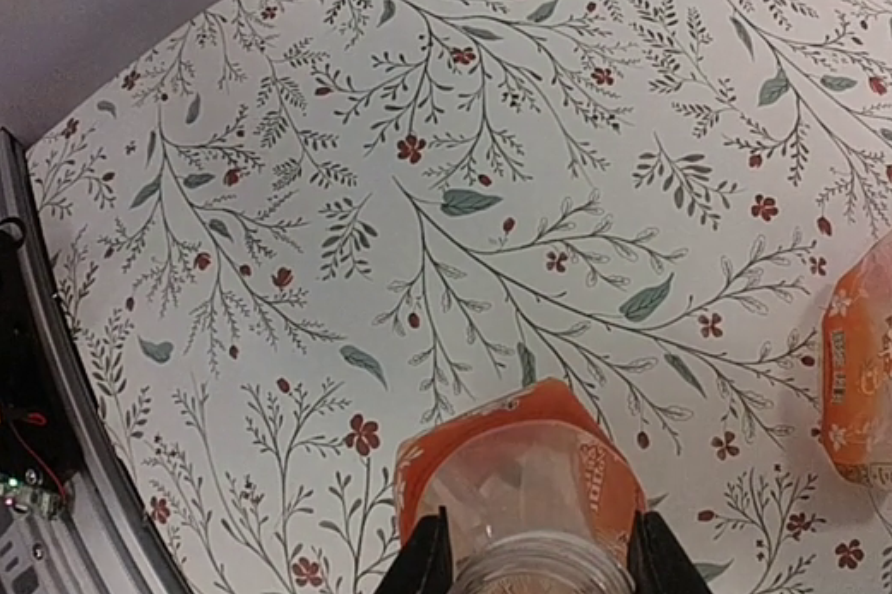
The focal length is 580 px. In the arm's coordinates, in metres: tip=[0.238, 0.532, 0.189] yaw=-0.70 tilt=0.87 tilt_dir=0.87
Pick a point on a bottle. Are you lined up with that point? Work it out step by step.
Bottle: at (533, 483)
Where the gripper would land if it went straight down: (541, 540)
Gap right in the picture ≈ -0.001 m
Gap up in the picture ≈ 0.011 m
Picture right, in the arm's axes = (cos(yaw), sin(yaw)) = (cos(-0.70), sin(-0.70)) = (0.765, -0.644)
Picture up, in the arm's axes = (-sin(yaw), cos(yaw)) = (0.644, 0.765)
Move = gap right × picture right + gap up × picture up = -0.001 × (0.765, -0.644) + 0.011 × (0.644, 0.765) = (0.006, 0.009) m
Target = tip + move = (0.238, 0.532) + (0.006, 0.009) = (0.244, 0.541) m
Distance to move = √(0.006² + 0.009²) = 0.011 m
Lined up (within 0.02 m)? 0.011 < 0.02, so yes
